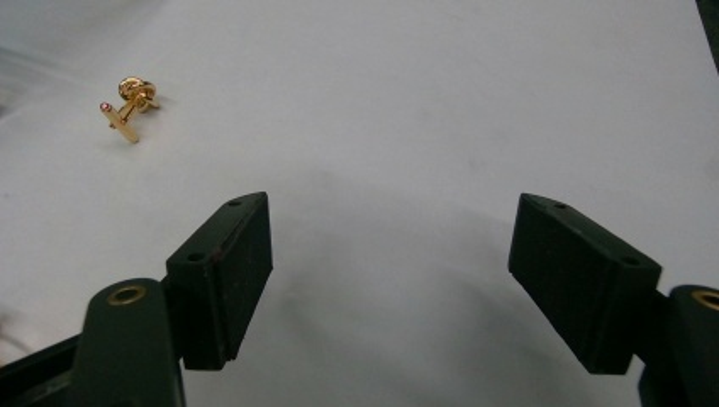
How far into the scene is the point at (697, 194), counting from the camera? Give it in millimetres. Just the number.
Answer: 138
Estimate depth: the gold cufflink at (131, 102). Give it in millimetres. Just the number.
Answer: 146
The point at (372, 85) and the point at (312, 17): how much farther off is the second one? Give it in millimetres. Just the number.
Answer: 29
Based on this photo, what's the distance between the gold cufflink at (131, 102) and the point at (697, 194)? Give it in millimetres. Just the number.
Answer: 222
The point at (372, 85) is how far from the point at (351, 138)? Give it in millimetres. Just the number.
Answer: 34
